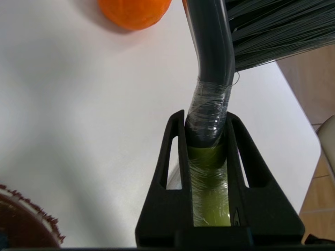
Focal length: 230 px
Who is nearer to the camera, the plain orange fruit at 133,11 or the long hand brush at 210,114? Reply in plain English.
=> The long hand brush is the nearer one.
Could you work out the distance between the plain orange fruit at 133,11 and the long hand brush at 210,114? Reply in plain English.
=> Around 16.3 centimetres, point to point.
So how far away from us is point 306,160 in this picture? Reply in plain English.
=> Roughly 40.3 centimetres.
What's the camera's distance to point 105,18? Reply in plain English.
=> Its depth is about 25.6 centimetres.
